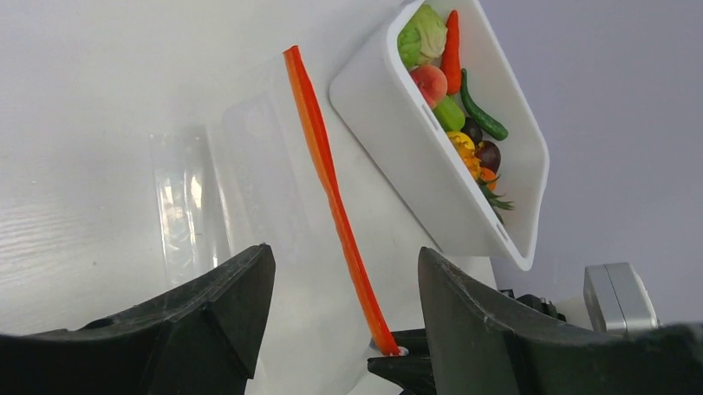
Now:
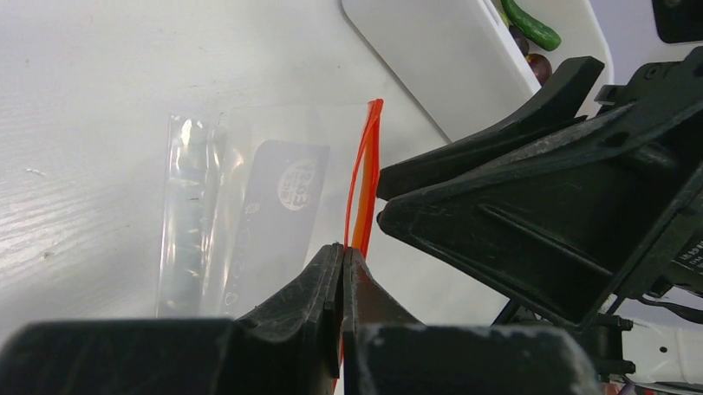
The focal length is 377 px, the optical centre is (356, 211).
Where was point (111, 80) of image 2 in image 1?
[153, 145]
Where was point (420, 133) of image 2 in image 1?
[382, 197]
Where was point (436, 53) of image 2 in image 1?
[395, 140]
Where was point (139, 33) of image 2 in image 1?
[177, 113]
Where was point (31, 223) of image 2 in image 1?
[87, 239]
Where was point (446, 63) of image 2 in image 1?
[402, 149]
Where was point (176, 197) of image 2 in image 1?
[185, 231]
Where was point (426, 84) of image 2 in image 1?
[388, 161]
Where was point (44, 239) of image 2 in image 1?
[93, 251]
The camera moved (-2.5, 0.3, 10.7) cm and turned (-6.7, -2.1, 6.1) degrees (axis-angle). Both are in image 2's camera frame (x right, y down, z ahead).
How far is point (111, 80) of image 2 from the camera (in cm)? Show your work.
Match in image 1: (153, 145)
Lens distortion: small
Corrected for the turn = (153, 145) rotated by (6.7, 2.1, -6.1) degrees = (158, 122)
Parallax in x = 158 - 111 = 47 px
Pixels from centre = 158 - 356 = -198 px
Depth = (focal length · move right - pixels from centre · move ahead) / parallax = (377 · (-2.5) - (-198) · 10.7) / 47 = (-942.5 - (-2118.6)) / 47 = 1176.1 / 47 = 25.0 cm
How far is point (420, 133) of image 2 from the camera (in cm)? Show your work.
Match in image 1: (382, 197)
Lens distortion: small
Corrected for the turn = (382, 197) rotated by (6.7, 2.1, -6.1) degrees = (392, 149)
Parallax in x = 392 - 420 = -28 px
Pixels from centre = 392 - 356 = 36 px
Depth = (focal length · move right - pixels from centre · move ahead) / parallax = (377 · (-2.5) - 36 · 10.7) / (-28) = (-942.5 - 385.2) / (-28) = -1327.7 / (-28) = 47.4 cm
